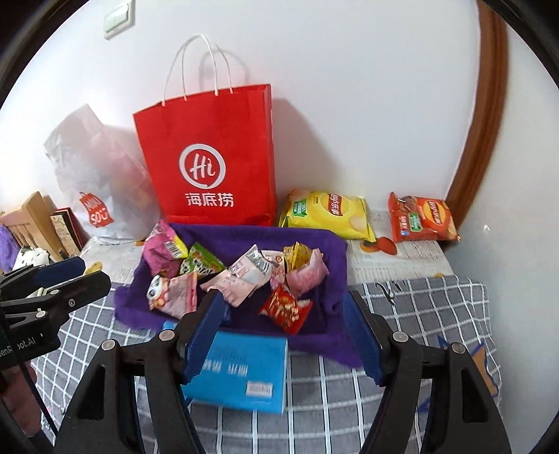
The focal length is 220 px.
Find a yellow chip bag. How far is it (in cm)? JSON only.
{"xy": [328, 213], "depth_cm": 40.8}
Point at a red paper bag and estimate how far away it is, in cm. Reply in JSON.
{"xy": [210, 154], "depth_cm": 30.3}
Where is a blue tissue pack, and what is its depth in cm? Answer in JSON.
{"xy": [241, 370], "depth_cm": 18.6}
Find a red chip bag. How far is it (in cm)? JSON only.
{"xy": [421, 218], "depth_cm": 40.6}
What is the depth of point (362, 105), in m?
0.332
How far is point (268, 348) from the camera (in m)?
0.207
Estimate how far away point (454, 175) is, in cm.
40.7
